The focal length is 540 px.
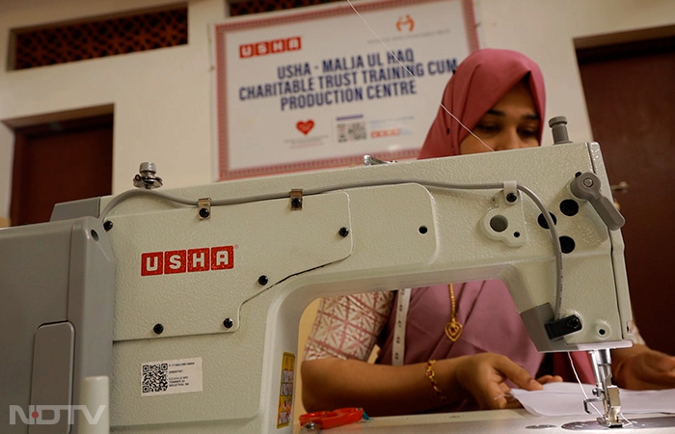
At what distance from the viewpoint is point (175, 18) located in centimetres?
253

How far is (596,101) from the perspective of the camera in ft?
7.29

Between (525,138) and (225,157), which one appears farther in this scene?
(225,157)

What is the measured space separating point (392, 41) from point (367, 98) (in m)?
0.27

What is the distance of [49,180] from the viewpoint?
254 cm

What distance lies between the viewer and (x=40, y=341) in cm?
67

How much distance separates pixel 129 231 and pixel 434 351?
70cm

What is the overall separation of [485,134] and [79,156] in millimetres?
2067

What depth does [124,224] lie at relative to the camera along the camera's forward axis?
758mm

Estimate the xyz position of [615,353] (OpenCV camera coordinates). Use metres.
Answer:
(0.55, 0.27, 1.06)

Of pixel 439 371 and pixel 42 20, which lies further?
pixel 42 20

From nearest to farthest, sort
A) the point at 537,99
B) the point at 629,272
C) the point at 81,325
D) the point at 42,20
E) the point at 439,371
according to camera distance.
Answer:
the point at 81,325
the point at 439,371
the point at 537,99
the point at 629,272
the point at 42,20

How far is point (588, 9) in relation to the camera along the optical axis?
2172 millimetres

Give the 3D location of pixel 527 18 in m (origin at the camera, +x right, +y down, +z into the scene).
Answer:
(0.77, -0.80, 2.17)

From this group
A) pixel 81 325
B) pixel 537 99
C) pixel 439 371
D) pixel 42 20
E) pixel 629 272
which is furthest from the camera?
pixel 42 20

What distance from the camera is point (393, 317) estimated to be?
1.21 m

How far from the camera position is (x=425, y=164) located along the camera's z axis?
0.73 metres

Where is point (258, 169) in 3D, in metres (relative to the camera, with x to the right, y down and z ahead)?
(-0.32, -0.20, 2.20)

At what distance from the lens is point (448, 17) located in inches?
87.4

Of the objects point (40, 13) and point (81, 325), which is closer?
point (81, 325)

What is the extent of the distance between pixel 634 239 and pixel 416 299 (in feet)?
4.27

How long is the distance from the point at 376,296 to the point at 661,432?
0.69 m

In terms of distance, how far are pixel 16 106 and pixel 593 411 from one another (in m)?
2.68
